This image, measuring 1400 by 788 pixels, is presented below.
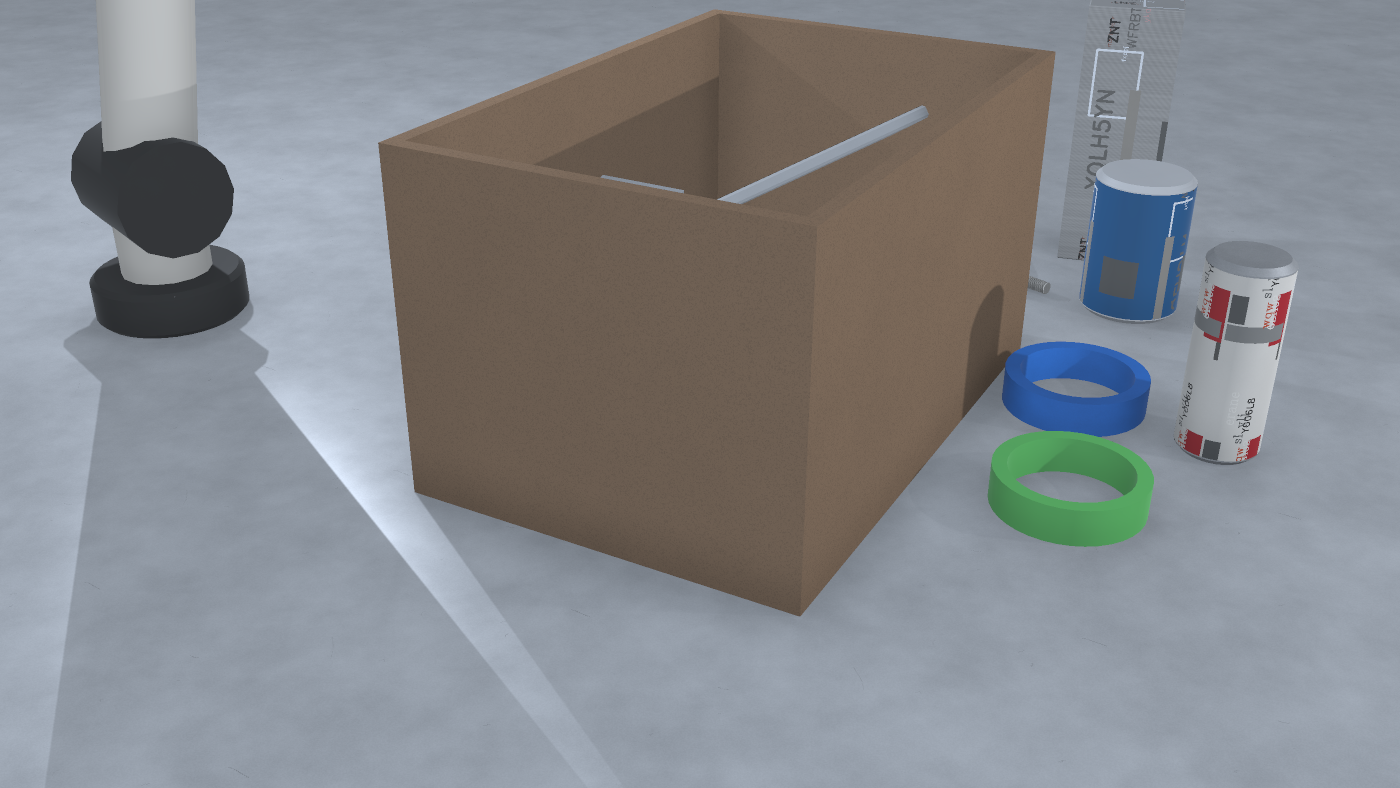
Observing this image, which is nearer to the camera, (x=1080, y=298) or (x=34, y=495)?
(x=34, y=495)

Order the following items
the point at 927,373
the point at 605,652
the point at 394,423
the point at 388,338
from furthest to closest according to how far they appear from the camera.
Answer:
the point at 388,338 → the point at 394,423 → the point at 927,373 → the point at 605,652

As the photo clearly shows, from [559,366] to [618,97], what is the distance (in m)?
0.26

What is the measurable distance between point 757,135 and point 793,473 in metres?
0.43

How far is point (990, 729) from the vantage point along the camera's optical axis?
0.67 meters

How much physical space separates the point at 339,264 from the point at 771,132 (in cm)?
38.8

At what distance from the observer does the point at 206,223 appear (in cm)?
104.8

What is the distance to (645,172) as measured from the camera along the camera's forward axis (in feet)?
3.29

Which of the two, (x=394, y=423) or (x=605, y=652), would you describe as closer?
(x=605, y=652)

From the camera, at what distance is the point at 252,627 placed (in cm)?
74.3

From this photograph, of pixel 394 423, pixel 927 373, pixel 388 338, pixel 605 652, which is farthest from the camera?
pixel 388 338

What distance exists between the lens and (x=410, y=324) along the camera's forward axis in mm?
807

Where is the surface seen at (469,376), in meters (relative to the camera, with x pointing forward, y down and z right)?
(0.801, -0.010, -0.130)

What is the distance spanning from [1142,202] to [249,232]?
75.6cm

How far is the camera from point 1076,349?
0.99 meters

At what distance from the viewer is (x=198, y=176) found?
103.1 cm

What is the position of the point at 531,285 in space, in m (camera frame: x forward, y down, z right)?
(0.751, -0.058, -0.089)

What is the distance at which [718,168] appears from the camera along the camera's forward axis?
1.10 m

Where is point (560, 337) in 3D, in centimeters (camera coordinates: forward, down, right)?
(75.6, -3.0, -7.4)

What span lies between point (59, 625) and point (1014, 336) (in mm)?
651

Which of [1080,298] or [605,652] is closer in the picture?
[605,652]

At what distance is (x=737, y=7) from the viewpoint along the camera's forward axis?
2.08 metres

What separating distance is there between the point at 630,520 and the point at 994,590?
0.667 ft
